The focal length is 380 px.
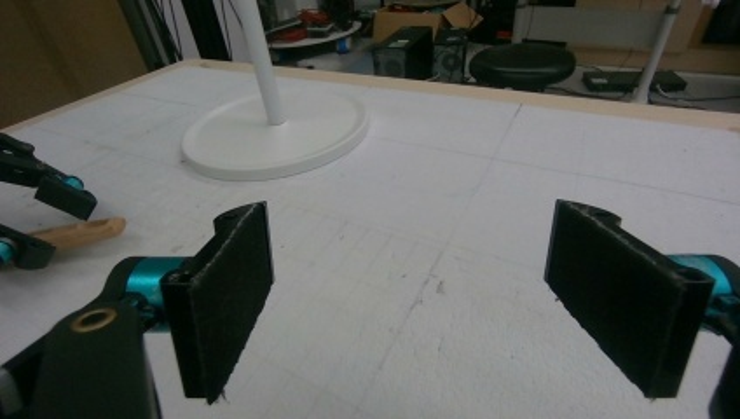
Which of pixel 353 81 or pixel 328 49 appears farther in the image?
pixel 328 49

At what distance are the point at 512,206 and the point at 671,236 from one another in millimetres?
104

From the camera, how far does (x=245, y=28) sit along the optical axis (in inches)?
14.48

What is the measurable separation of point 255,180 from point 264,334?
0.566 ft

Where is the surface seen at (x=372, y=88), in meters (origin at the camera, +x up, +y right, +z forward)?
(0.166, 0.004, 0.518)

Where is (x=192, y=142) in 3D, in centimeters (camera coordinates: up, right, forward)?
(7.3, -19.0, 40.7)

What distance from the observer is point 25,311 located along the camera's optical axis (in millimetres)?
254

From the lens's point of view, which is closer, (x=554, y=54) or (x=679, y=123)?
(x=679, y=123)

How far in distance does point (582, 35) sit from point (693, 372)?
1856 millimetres

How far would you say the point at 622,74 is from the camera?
191.3 centimetres

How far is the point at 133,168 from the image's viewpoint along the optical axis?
0.40m

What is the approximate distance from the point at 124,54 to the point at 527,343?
220.8cm

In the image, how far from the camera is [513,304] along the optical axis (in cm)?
22.6

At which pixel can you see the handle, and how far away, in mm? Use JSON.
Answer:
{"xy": [79, 233], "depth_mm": 278}

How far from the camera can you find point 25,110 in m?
1.51

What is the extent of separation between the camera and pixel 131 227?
1.042ft

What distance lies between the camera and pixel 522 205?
0.30 metres

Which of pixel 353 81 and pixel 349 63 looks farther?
pixel 349 63
